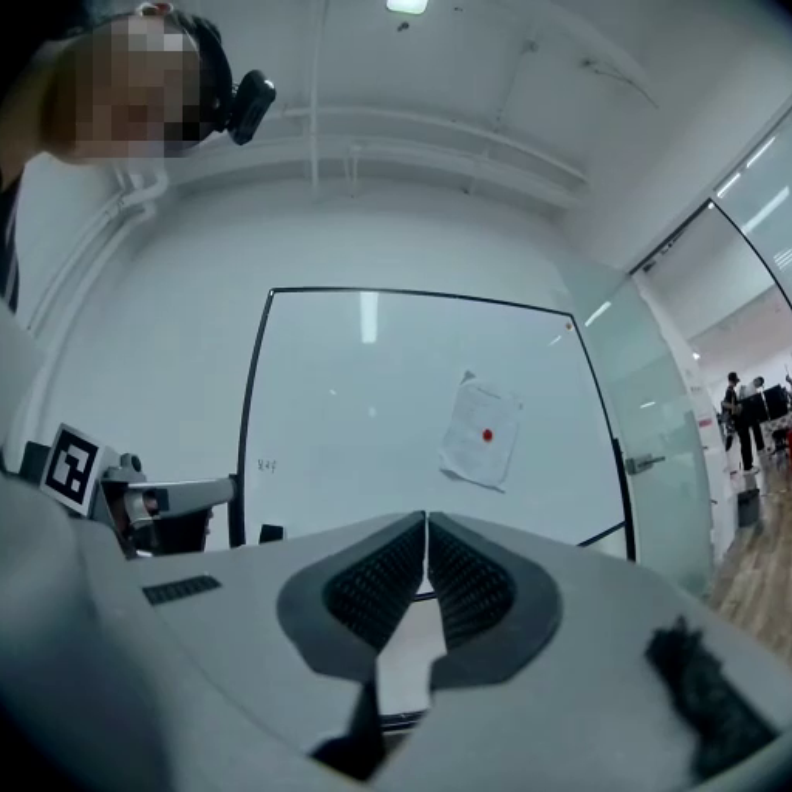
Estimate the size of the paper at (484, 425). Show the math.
Real size ≈ 28.4 cm
Edge pixels: (468, 480), (497, 386)
Apparent size = √((497 - 468)² + (480 - 386)²) = 98 px
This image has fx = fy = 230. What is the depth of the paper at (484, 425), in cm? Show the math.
Depth = focal length · real size / apparent size = 230 · 28.4 / 98 = 66.7 cm
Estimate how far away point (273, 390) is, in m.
0.536
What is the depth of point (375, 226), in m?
1.300
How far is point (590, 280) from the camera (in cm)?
115.9
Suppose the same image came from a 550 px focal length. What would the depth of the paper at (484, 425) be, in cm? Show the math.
Depth = focal length · real size / apparent size = 550 · 28.4 / 98 = 159.4 cm
